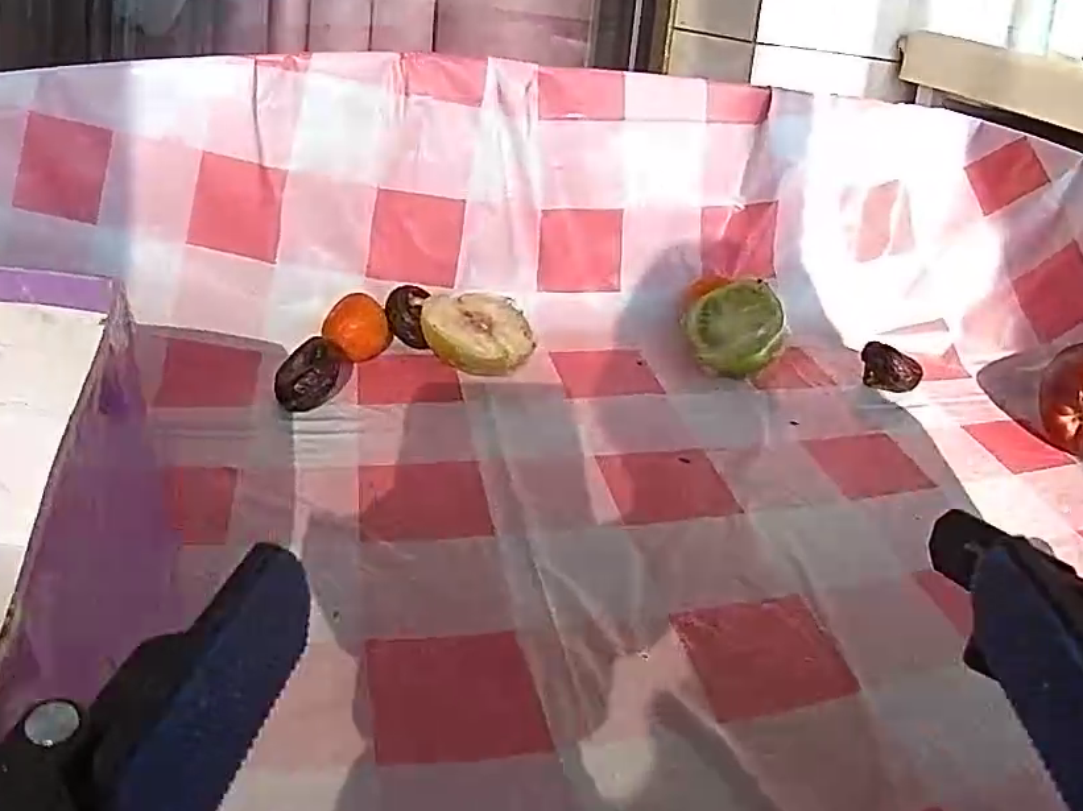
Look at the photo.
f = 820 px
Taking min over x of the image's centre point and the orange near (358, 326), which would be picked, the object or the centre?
the object
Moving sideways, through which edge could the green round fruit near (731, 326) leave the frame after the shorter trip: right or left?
right
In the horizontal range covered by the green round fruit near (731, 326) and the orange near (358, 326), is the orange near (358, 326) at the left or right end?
left
